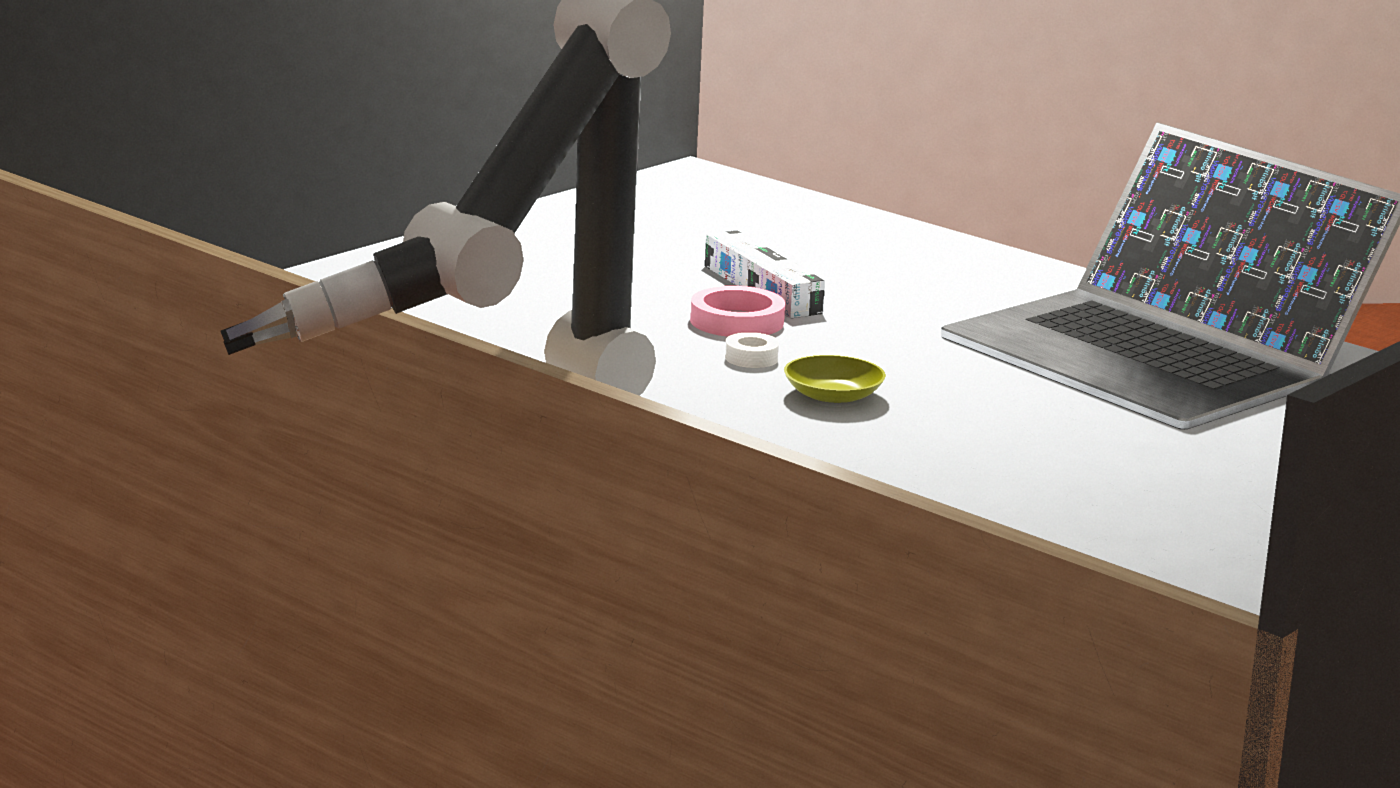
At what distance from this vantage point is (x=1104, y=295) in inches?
127.27

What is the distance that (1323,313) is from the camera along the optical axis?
3.047 m

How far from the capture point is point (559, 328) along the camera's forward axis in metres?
2.652

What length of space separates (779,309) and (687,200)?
1.585 ft

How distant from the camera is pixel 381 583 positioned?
2567mm

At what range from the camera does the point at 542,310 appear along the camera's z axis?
3.141 m

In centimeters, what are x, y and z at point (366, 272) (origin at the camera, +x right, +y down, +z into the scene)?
(-27.8, -10.1, 238.2)

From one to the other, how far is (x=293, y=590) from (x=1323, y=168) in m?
3.775

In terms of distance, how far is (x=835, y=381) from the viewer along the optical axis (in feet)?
9.713

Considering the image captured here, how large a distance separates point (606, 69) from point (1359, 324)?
3759 mm

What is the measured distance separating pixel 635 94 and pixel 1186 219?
2.905 ft

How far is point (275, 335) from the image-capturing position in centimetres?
239.9

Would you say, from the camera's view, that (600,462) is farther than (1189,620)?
Yes

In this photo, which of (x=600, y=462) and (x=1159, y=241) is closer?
(x=600, y=462)

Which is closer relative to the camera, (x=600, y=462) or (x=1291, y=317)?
(x=600, y=462)

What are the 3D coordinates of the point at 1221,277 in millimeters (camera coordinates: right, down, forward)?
(574, -128, 3143)

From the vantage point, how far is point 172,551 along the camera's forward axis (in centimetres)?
276.6
